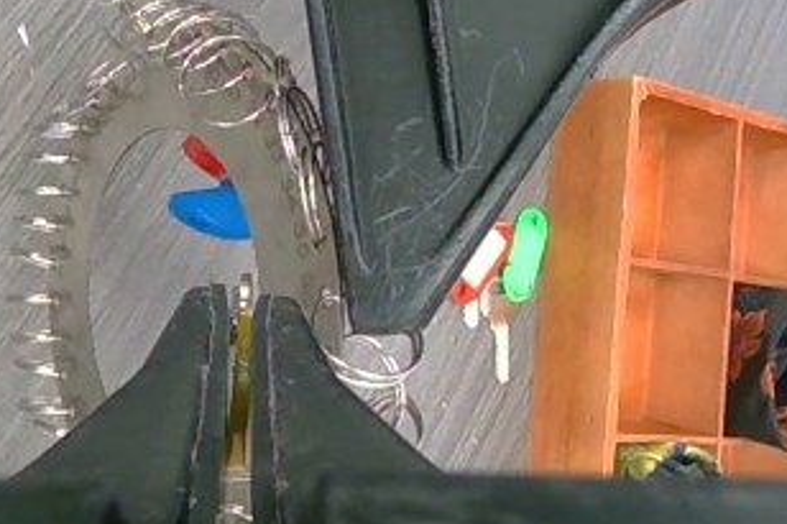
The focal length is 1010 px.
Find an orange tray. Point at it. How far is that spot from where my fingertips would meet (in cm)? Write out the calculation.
Where the fingertips would meet: pixel (239, 315), depth ≈ 14.9 cm
Orange tray: pixel (686, 198), depth ≈ 54.4 cm
Ahead = object depth − fingertip depth = 54.4 − 14.9 = 39.5 cm
Right of the fingertips ≈ 23.7 cm
Down from the fingertips ≈ -1.6 cm
Total distance = √(ahead² + right² + down²) = √(39.5² + 23.7² + (-1.6)²) = 46.1 cm
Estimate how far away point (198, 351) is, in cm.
11.8
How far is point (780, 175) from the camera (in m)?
0.584
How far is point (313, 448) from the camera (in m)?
0.088
